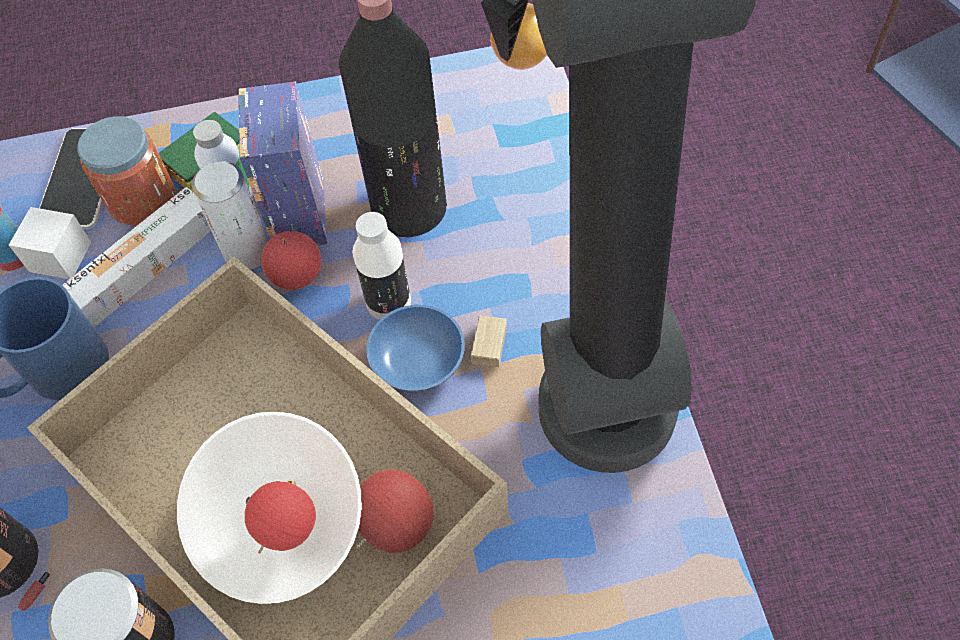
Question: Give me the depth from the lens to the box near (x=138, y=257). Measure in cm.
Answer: 110.1

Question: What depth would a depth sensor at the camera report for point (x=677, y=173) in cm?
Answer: 73.1

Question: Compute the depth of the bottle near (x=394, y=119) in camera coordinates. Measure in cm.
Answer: 98.1

